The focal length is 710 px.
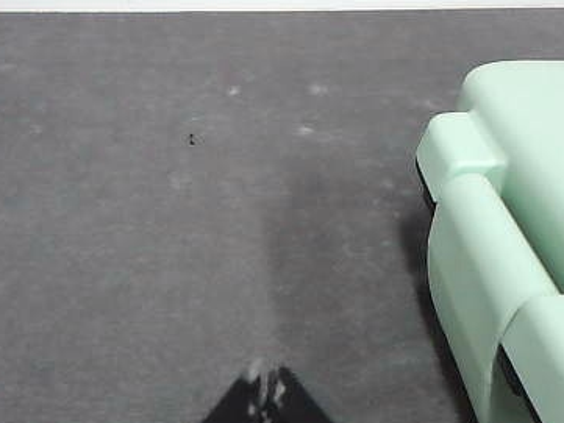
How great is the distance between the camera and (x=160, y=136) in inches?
18.25

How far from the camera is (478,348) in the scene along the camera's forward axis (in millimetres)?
239

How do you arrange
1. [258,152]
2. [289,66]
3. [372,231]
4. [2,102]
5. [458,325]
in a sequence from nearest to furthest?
[458,325], [372,231], [258,152], [2,102], [289,66]

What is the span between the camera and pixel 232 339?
0.995 feet

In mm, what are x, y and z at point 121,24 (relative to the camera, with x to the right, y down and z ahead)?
(-149, -173, 657)

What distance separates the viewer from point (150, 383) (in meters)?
0.28

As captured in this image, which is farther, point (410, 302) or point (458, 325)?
point (410, 302)

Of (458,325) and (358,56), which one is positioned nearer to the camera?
(458,325)

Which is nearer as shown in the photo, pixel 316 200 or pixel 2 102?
pixel 316 200

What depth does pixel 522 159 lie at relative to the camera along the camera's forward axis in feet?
0.88

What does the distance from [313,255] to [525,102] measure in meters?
0.12

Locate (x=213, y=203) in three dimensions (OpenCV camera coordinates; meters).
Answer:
(-0.038, -0.004, 0.395)

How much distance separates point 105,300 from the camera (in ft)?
1.06

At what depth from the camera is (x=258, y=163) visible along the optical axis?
435 millimetres

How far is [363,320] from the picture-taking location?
31.5 cm

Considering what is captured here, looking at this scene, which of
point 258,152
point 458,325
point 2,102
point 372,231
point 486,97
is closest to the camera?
point 458,325

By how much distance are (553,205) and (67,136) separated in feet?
1.05

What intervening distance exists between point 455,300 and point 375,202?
0.14m

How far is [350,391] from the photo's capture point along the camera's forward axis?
280 millimetres

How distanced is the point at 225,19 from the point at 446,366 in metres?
0.47

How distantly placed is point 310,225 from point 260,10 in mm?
382

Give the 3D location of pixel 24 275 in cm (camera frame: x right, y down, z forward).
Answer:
(-12.3, 3.1, 33.6)

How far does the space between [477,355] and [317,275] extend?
11.3cm
